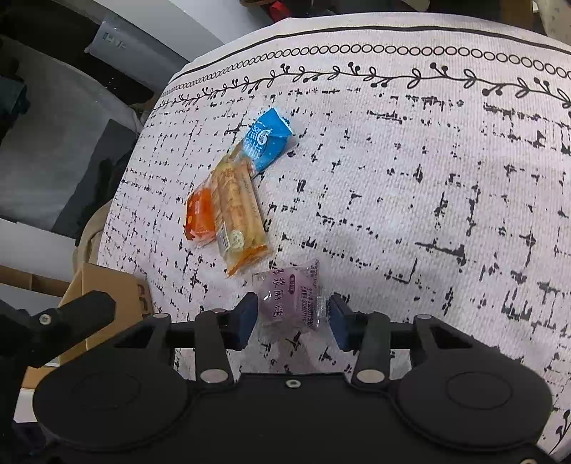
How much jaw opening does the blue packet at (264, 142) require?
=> ~4.2 cm.
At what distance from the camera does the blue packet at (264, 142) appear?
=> ~19.6 cm.
